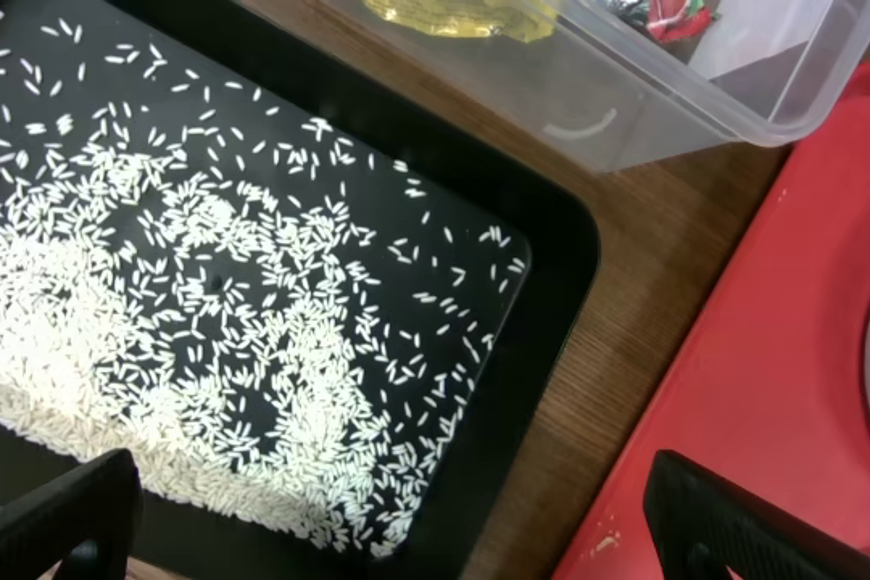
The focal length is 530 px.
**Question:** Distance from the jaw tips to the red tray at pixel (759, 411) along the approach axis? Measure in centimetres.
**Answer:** 14.3 cm forward.

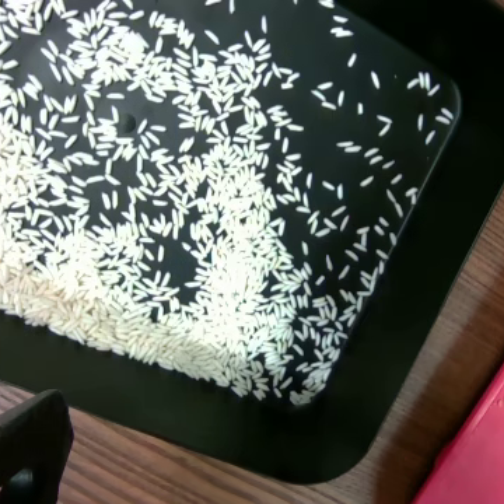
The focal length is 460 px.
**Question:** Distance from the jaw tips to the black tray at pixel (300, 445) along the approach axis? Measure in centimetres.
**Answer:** 6.3 cm forward.

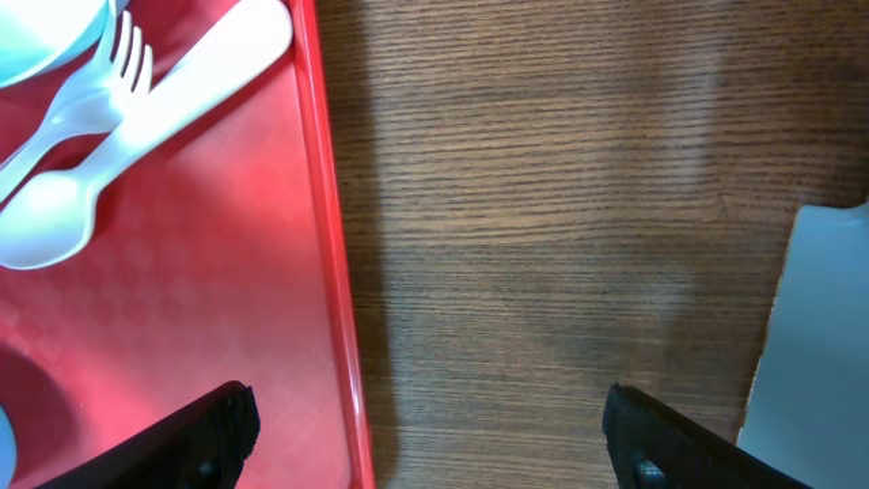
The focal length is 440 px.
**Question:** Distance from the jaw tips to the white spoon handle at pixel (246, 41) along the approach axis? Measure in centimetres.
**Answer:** 9.1 cm forward.

